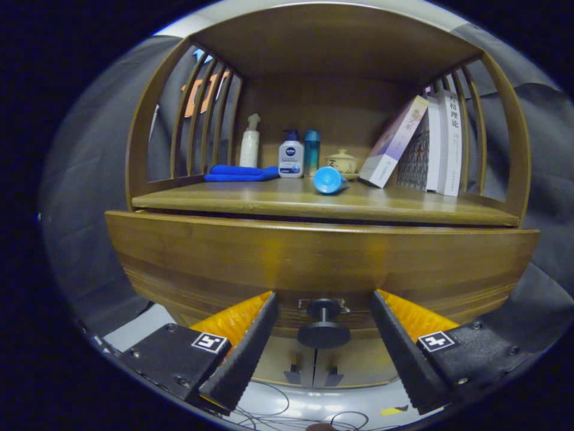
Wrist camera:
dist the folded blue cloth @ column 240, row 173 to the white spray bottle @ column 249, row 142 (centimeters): 14.0
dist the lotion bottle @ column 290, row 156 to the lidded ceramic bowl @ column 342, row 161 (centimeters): 14.0
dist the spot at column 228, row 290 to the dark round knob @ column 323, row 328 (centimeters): 9.4
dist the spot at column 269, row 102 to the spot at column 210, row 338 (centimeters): 65.6
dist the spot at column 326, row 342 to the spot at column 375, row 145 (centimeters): 53.8
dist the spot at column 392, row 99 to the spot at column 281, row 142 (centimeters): 39.7
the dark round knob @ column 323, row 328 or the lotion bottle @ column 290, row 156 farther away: lotion bottle
